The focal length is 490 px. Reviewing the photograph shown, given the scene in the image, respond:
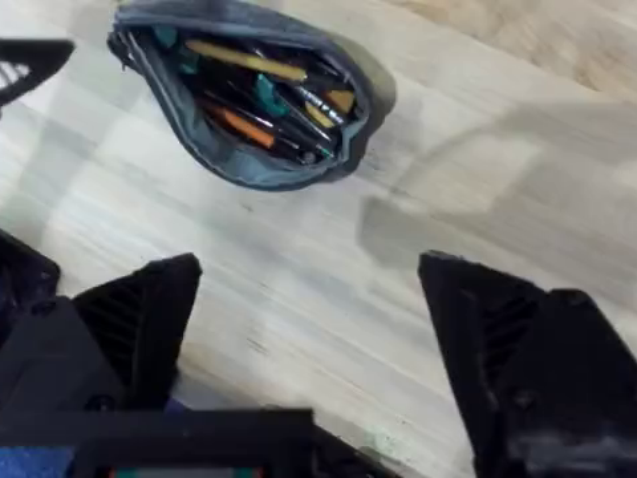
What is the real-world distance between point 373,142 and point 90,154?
0.298m

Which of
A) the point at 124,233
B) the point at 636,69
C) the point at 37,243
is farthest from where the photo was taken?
the point at 37,243

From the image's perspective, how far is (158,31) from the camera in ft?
1.300

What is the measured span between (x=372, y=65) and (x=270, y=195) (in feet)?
0.480

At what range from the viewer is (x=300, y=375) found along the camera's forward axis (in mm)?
486

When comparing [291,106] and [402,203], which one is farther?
[402,203]

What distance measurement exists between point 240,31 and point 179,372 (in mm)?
362

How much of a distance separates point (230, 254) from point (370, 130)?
182 millimetres

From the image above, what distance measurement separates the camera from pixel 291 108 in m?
0.393

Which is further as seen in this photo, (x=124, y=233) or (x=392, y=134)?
(x=124, y=233)

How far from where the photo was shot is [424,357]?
0.444 m

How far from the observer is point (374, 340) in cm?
45.5

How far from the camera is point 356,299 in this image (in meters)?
0.451

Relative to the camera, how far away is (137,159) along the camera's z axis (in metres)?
0.486

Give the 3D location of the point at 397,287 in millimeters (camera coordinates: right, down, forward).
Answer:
(70, 43, 437)

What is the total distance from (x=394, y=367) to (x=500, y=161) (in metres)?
0.206

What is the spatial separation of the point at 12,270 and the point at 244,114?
35.1 cm

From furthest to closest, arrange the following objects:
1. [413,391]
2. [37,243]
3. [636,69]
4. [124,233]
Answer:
[37,243]
[124,233]
[413,391]
[636,69]

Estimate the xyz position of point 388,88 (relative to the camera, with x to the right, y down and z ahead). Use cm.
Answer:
(5.8, -12.5, 40.3)

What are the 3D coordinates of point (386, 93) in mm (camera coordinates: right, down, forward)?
(57, -121, 404)

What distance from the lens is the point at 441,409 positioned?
0.450m

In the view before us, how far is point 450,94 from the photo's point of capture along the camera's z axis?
0.390 m

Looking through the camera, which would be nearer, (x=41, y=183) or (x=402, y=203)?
(x=402, y=203)
